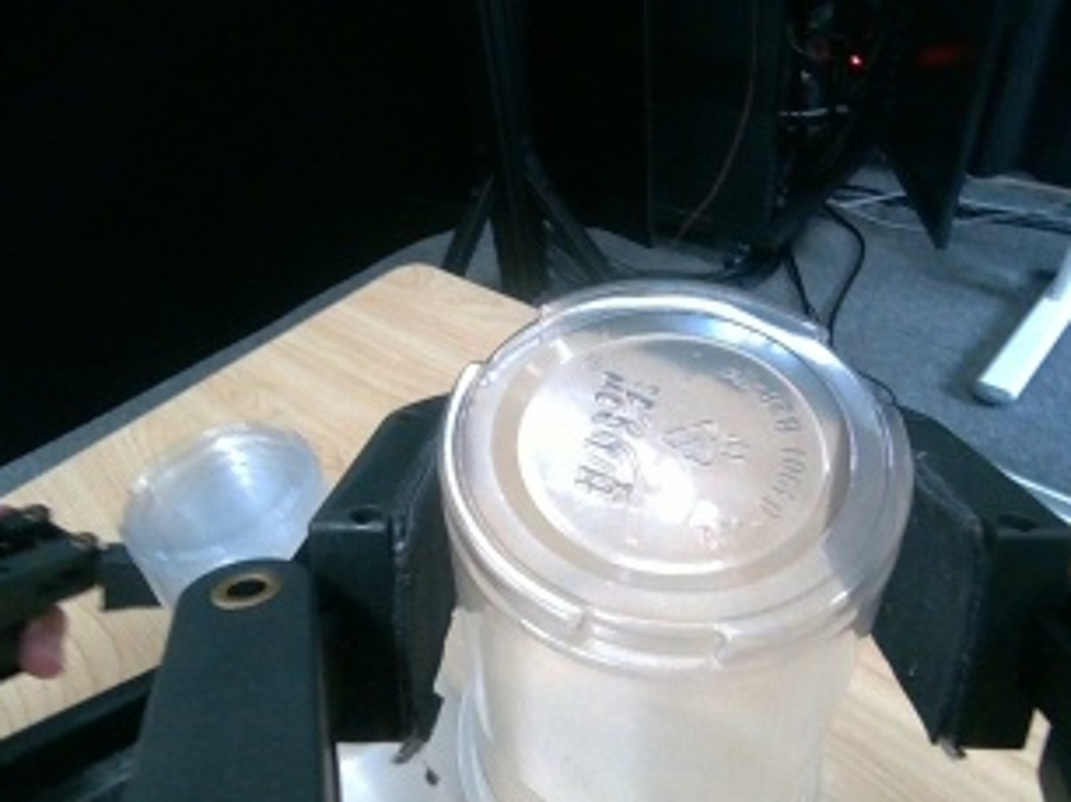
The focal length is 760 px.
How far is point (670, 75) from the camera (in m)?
1.430
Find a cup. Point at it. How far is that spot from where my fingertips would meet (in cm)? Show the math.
Where the fingertips would meet: at (636, 477), depth ≈ 11.2 cm
Cup: at (677, 464), depth ≈ 8.7 cm
Ahead = object depth - fingertip depth = 8.7 - 11.2 = -2.5 cm
Right of the fingertips ≈ 0.3 cm
Down from the fingertips ≈ -0.3 cm
Distance = √(ahead² + right² + down²) = √((-2.5)² + 0.3² + (-0.3)²) = 2.5 cm
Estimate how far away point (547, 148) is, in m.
1.648
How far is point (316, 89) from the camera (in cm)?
148.1
